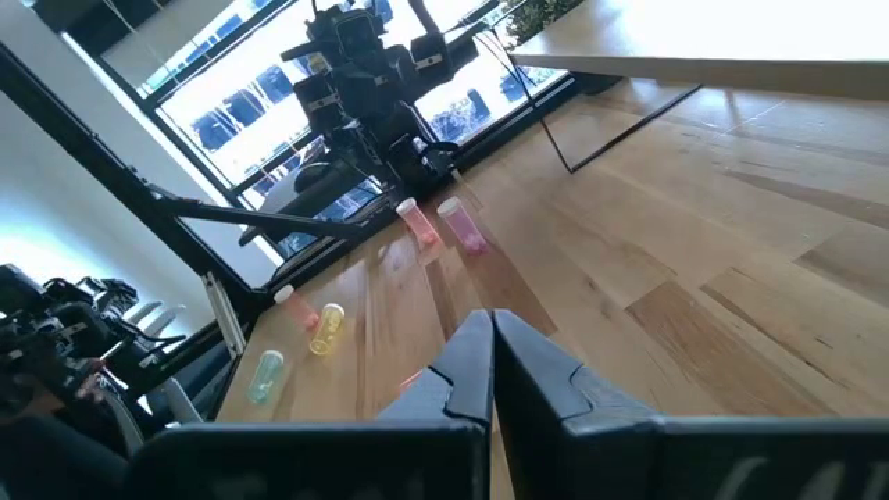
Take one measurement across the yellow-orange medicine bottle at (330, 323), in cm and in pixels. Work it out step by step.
Physical size ≈ 6.5 cm
Endpoints: (319, 355), (338, 304)
Size in pixels = √((338 - 319)² + (355 - 304)²) = 54 px
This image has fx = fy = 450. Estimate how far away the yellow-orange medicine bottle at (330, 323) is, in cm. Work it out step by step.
Depth = focal length · physical size / size in pixels = 450 · 6.5 / 54 = 54.2 cm
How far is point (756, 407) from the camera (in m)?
0.214
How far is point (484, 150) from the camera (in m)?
0.740
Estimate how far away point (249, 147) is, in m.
3.419
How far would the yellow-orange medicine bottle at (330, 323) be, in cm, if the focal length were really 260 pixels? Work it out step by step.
Depth = focal length · physical size / size in pixels = 260 · 6.5 / 54 = 31.3 cm
